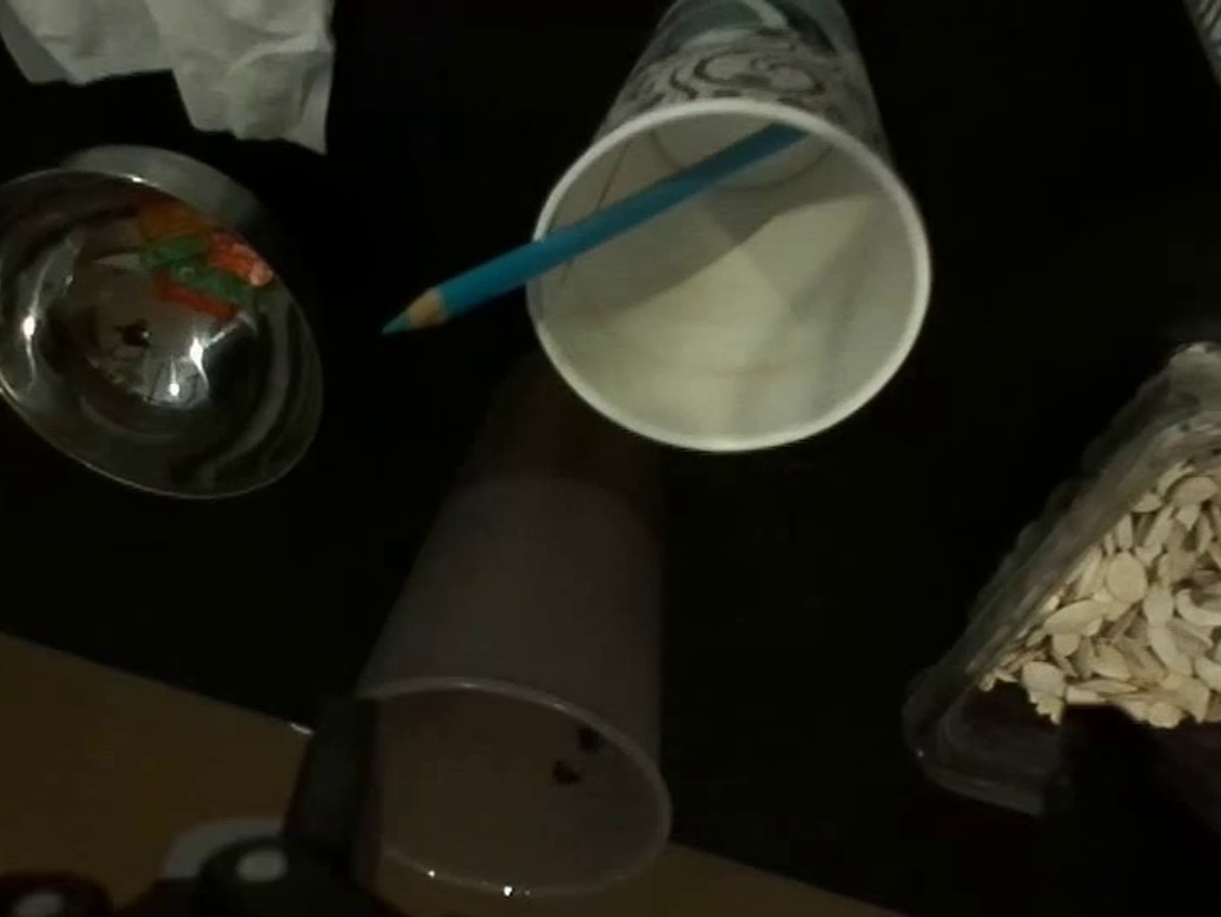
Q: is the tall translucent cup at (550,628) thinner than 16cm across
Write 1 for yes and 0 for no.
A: 1
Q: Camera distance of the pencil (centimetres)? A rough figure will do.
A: The pencil appears at a camera distance of 28cm.
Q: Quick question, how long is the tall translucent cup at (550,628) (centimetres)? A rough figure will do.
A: From one end to the other, the tall translucent cup at (550,628) is roughly 16cm.
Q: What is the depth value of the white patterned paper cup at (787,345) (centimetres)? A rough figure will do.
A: From the viewpoint of this photo, the white patterned paper cup at (787,345) is 32cm away.
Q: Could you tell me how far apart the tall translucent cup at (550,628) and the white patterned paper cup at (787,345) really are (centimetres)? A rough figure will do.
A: As the crow flies, the tall translucent cup at (550,628) to the white patterned paper cup at (787,345) is 9cm.
